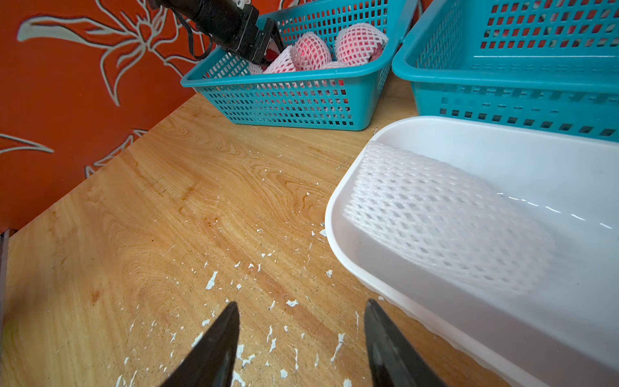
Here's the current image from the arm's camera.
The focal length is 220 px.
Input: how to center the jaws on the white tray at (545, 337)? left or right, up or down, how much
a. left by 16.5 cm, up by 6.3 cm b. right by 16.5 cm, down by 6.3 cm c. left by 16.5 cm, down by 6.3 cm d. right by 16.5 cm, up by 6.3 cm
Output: b
